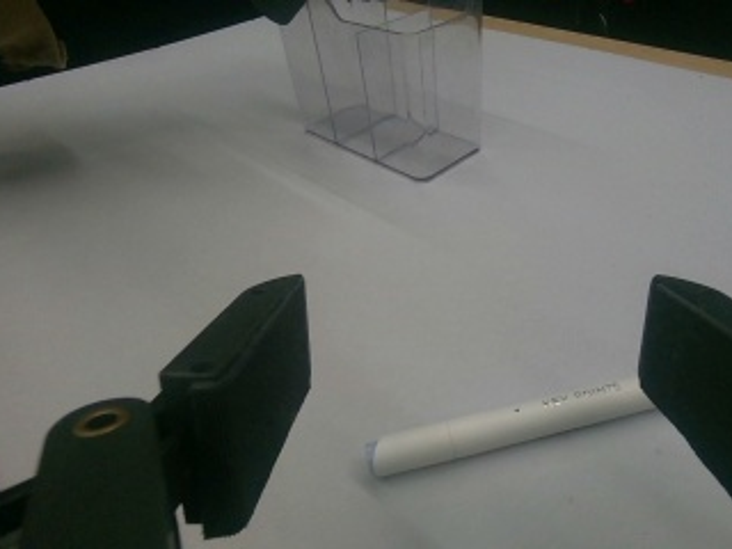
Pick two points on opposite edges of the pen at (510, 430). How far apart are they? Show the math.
Physical size ≈ 1.2 cm
Edges: (506, 408), (514, 444)
Size in pixels = √((514 − 506)² + (444 − 408)²) = 37 px
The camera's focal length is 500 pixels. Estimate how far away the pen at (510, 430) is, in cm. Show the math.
Distance from the camera = focal length × physical size ÷ size in pixels = 500 × 1.2 ÷ 37 = 16.2 cm
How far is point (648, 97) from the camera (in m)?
0.379
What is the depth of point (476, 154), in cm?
32.7
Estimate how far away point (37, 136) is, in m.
0.386
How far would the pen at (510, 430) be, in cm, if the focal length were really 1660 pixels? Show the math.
Distance from the camera = focal length × physical size ÷ size in pixels = 1660 × 1.2 ÷ 37 = 53.8 cm
